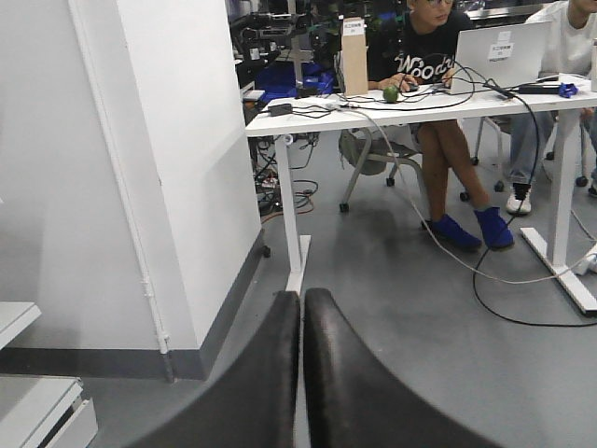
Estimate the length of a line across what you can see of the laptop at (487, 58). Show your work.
True size ≈ 31.2 cm
Endpoints: (456, 62), (543, 52)
Apparent size = √((543 - 456)² + (62 - 52)²) = 88 px
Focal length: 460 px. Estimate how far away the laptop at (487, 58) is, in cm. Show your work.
Distance from the camera = focal length × true size / apparent size = 460 × 31.2 / 88 = 163.1 cm
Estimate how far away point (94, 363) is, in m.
1.55
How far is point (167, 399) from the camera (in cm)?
143.0
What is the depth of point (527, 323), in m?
1.58
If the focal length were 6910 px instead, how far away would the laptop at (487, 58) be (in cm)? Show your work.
Distance from the camera = focal length × true size / apparent size = 6910 × 31.2 / 88 = 2449.9 cm
